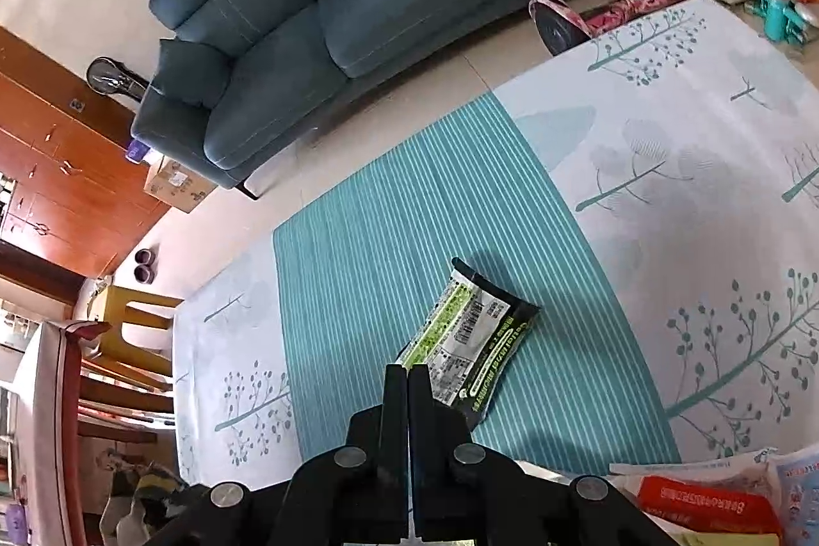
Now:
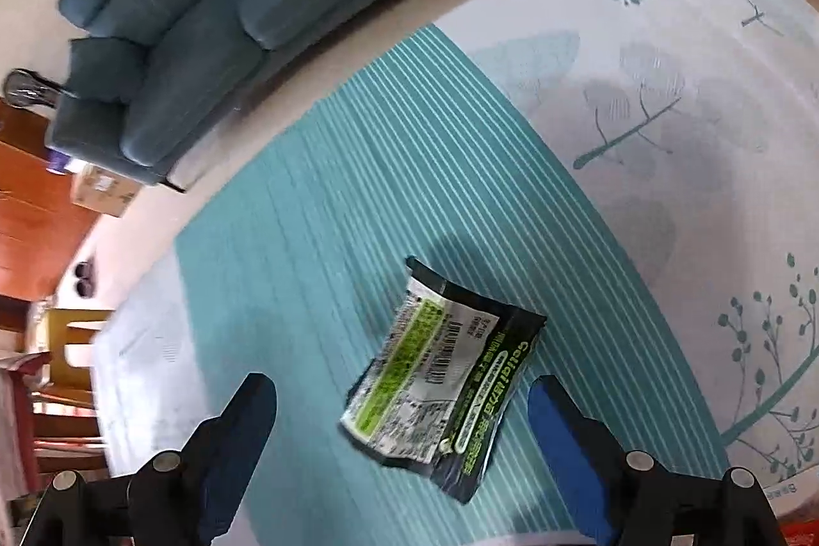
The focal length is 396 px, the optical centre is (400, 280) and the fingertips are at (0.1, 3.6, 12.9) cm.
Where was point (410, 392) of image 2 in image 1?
[443, 346]
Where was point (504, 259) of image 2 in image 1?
[519, 267]
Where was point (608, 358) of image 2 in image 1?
[583, 344]
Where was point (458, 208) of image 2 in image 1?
[495, 230]
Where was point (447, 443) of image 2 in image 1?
[465, 391]
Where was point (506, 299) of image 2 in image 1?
[516, 293]
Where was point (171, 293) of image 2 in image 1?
[261, 273]
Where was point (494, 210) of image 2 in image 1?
[517, 233]
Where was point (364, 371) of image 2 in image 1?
[414, 332]
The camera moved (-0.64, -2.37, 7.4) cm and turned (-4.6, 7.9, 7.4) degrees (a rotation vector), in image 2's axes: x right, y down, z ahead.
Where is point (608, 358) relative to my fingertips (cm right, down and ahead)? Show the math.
Match in image 1: (583, 344)
Lens distortion: large, but it mostly cancels out here
With the camera's turn undone = (583, 344) rotated by (4.6, -7.9, -7.4) degrees = (524, 290)
Shift in x = 524 − 608 = -84 px
Pixels from centre = 524 − 400 = 124 px
Depth = (focal length × move right − pixels from centre × move ahead) / shift = (396 × (-0.64) − 124 × 7.4) / (-84) = (-253.44 − 917.6) / (-84) = -1171.04 / (-84) = 13.9 cm
Right of the camera ≈ 8.2 cm
Down from the camera ≈ 3.1 cm
From the fingertips = (right, down, depth) − fingertips = (8.2, 3.1, 13.9) − (0.1, 3.6, 12.9) = (8.1, -0.5, 1.0) cm
Between the fingers? no
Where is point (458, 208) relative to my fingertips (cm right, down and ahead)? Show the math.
Match in image 1: (495, 230)
Lens distortion: small
With the camera's turn undone = (495, 230) rotated by (4.6, -7.9, -7.4) degrees = (431, 191)
Shift in x = 431 − 458 = -27 px
Pixels from centre = 431 − 400 = 31 px
Depth = (focal length × move right − pixels from centre × move ahead) / shift = (396 × (-0.64) − 31 × 7.4) / (-27) = (-253.44 − 229.4) / (-27) = -482.84 / (-27) = 17.9 cm
Right of the camera = (x − centre x) × depth / focal length = (458 − 400) × 17.9 / 396 = 2.6 cm
Down from the camera = (y − centre y) × depth / focal length = (208 − 280) × 17.9 / 396 = -3.3 cm
From the fingertips = (right, down, depth) − fingertips = (2.6, -3.3, 17.9) − (0.1, 3.6, 12.9) = (2.5, -6.9, 5.0) cm
Between the fingers? no
